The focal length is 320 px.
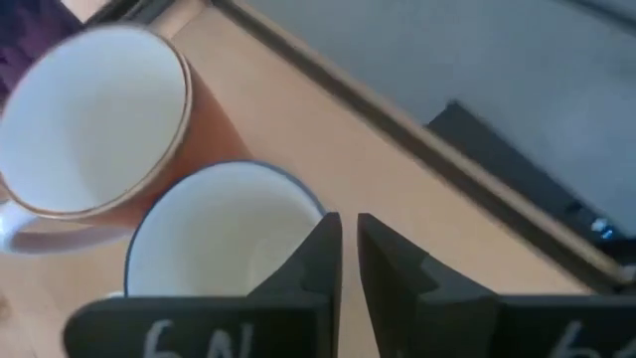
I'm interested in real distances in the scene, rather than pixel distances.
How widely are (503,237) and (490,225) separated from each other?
0.033 feet

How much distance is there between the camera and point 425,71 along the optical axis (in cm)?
129.0

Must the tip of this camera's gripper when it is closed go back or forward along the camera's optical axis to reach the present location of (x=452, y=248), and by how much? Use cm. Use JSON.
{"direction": "forward", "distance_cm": 9.4}

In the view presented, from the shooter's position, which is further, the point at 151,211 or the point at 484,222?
the point at 484,222

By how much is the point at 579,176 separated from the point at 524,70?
44.6 centimetres

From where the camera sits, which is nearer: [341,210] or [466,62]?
[341,210]

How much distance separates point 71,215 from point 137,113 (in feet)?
0.155

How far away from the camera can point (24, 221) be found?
14.9cm

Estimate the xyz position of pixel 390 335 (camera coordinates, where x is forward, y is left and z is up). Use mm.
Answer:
(74, -17, -36)

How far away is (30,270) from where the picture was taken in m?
0.418

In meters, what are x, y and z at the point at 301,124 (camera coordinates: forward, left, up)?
(0.249, 0.013, 0.042)

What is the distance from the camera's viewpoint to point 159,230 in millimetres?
124

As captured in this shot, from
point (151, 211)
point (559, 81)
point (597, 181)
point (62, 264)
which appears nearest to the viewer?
point (151, 211)

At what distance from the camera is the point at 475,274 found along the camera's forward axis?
197 mm

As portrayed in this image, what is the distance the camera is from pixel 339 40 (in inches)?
55.13

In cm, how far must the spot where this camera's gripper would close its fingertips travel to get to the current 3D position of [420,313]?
5.2

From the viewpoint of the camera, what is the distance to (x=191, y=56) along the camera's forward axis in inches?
11.44

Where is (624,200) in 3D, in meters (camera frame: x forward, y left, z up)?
(1.027, -0.991, -0.070)

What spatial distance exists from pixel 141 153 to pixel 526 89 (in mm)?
1409

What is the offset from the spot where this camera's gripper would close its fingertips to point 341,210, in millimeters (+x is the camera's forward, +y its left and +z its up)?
(115, -5, -3)

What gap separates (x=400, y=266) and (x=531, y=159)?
2.378 feet

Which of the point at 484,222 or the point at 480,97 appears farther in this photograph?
the point at 480,97

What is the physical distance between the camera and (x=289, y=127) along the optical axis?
9.85 inches

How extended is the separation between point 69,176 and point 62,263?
1.253 feet

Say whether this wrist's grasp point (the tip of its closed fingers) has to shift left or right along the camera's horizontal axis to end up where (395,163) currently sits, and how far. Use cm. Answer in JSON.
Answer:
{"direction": "right", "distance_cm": 4.3}

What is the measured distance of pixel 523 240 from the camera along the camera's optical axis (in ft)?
0.652

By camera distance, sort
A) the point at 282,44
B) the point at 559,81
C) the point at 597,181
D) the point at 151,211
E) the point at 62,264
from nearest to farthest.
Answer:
1. the point at 151,211
2. the point at 282,44
3. the point at 62,264
4. the point at 597,181
5. the point at 559,81
